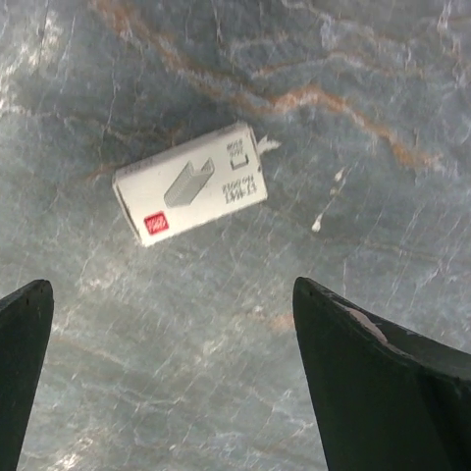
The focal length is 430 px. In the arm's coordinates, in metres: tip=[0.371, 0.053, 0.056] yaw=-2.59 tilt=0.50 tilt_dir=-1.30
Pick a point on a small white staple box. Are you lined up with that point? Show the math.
Small white staple box: pixel (196, 182)
Spot straight below the gripper: (156, 238)
Gap right in the image: about 0.014 m
Gap up in the image: about 0.031 m
Image right, in the arm's axes = (cos(yaw), sin(yaw)) = (cos(-2.59), sin(-2.59)) = (-0.852, -0.524)
Image up, in the arm's axes = (-sin(yaw), cos(yaw)) = (0.524, -0.852)
Move = gap right * image right + gap up * image up = 0.014 * (-0.852, -0.524) + 0.031 * (0.524, -0.852) = (0.004, -0.034) m
Target = tip + move = (0.371, 0.053) + (0.004, -0.034) = (0.375, 0.019) m
Length of the move = sqrt(0.004^2 + (-0.034)^2) = 0.034 m
Lined up (within 0.02 m)? 0.034 >= 0.02, so no
